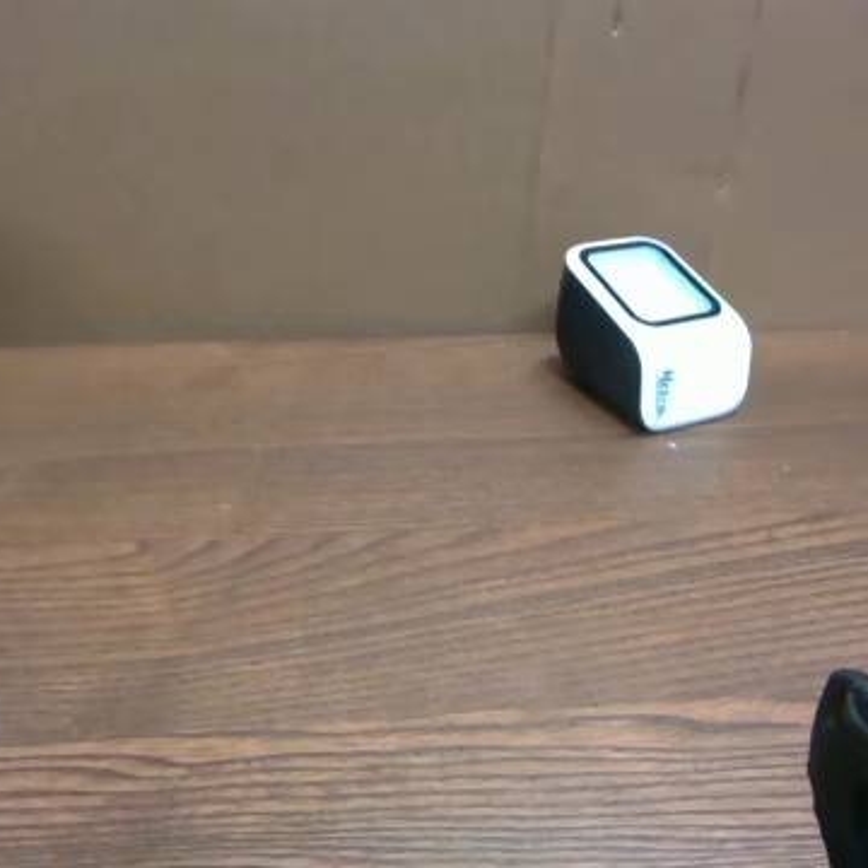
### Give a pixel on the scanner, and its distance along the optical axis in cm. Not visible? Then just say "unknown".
<652, 331>, 48.0cm

